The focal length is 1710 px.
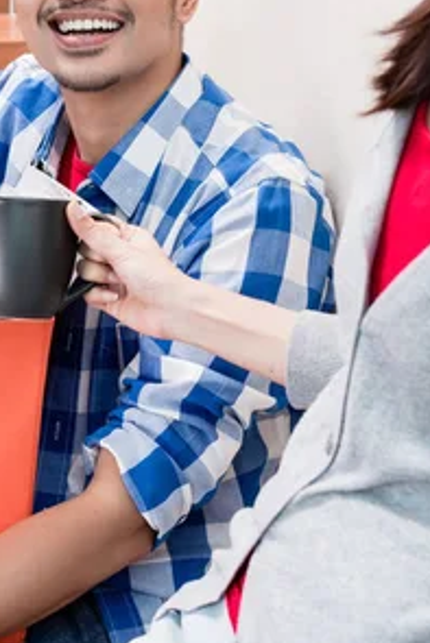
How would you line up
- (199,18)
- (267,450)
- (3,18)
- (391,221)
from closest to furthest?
1. (391,221)
2. (267,450)
3. (199,18)
4. (3,18)

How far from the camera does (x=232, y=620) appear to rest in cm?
117

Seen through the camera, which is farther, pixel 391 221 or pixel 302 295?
pixel 302 295

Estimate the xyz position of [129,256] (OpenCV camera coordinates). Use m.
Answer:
(-0.07, -0.05, 1.33)

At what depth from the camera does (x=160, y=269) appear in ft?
4.33

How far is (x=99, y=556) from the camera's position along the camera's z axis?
143cm

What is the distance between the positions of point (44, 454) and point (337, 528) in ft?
2.07

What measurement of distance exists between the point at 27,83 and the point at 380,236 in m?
0.78

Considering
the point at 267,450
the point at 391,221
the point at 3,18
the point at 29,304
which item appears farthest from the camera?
the point at 3,18

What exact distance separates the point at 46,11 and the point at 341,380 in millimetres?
674

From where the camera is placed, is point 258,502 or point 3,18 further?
point 3,18

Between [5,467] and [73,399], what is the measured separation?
268 millimetres

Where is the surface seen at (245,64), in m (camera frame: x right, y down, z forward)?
(0.03, -0.29, 1.91)

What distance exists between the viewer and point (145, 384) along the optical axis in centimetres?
147

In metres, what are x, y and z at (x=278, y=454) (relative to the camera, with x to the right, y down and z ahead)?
(0.06, 0.12, 1.57)

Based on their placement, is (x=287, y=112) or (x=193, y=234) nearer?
(x=193, y=234)

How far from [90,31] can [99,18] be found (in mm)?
15

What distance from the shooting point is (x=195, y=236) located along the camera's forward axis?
1521 millimetres

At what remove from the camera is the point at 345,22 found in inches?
64.5

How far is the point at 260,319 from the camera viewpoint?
127 cm

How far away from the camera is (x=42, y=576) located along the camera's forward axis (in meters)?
1.39

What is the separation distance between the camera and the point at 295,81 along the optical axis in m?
1.78

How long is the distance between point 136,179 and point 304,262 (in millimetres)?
187
